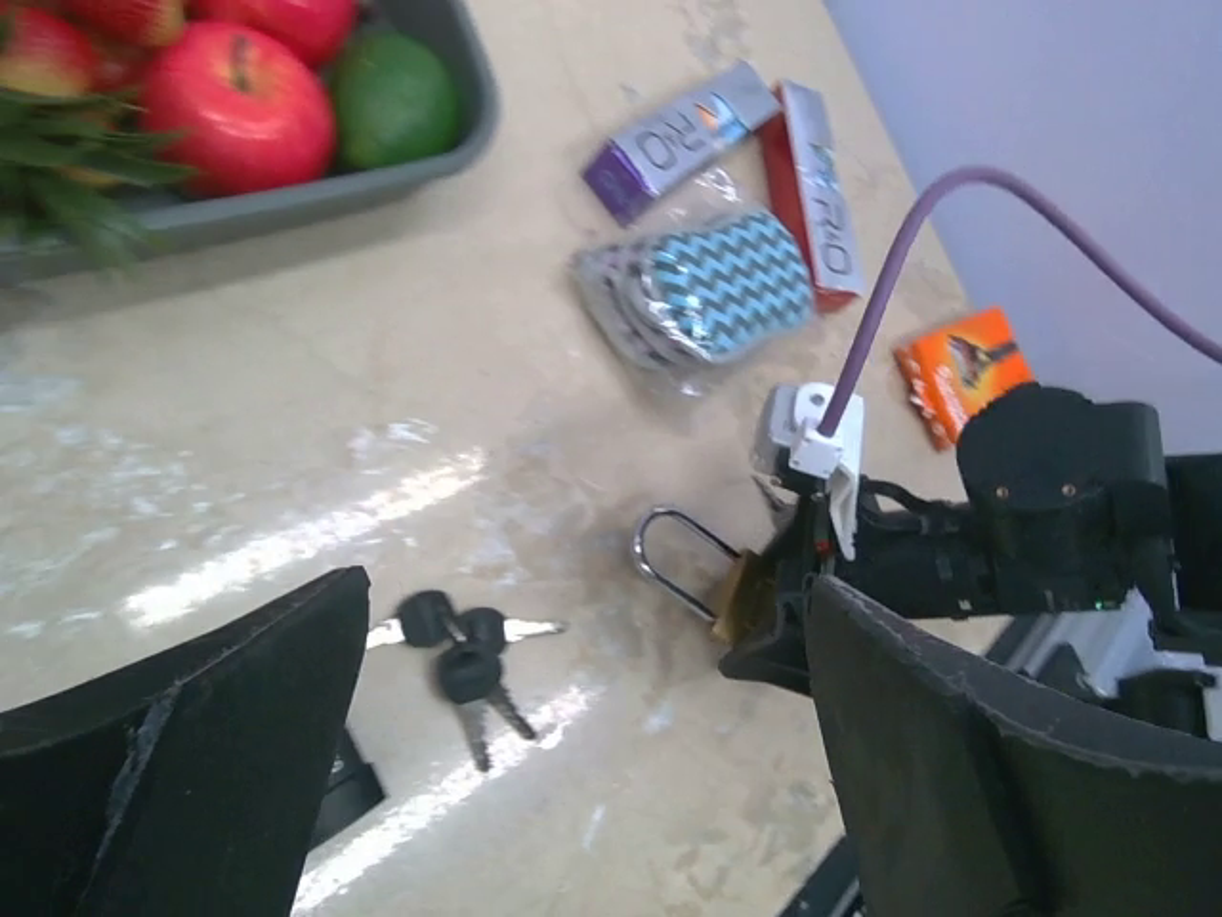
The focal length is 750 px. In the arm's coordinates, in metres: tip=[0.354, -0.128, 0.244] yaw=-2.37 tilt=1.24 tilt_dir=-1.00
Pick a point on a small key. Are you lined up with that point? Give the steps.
Small key: at (485, 625)
Where the gripper would land if lowered vertically: (336, 668)
Gap right in the picture: about 0.068 m
Gap up in the picture: about 0.024 m
Picture right, in the arm's axes = (cos(yaw), sin(yaw)) = (cos(-2.37), sin(-2.37)) = (-0.717, -0.697)
Picture up, in the arm's axes = (-sin(yaw), cos(yaw)) = (0.697, -0.717)
Move = gap right * picture right + gap up * picture up = 0.068 * (-0.717, -0.697) + 0.024 * (0.697, -0.717) = (-0.032, -0.065) m
New position = tip + move = (0.354, -0.128) + (-0.032, -0.065) = (0.322, -0.193) m
Length of the move = sqrt((-0.032)^2 + (-0.065)^2) = 0.072 m
Lined up (within 0.02 m)? 0.072 >= 0.02, so no
